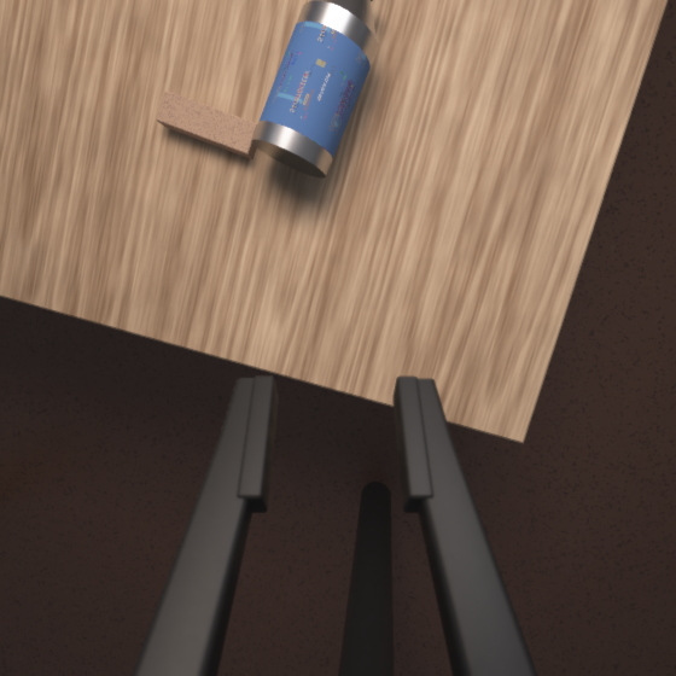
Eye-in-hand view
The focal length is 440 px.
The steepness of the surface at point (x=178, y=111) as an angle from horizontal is 0°.
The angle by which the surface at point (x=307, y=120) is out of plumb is 69°.
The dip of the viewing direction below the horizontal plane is 81°.
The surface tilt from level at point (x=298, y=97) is 0°.
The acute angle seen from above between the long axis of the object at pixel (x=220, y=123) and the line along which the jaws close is 21°.
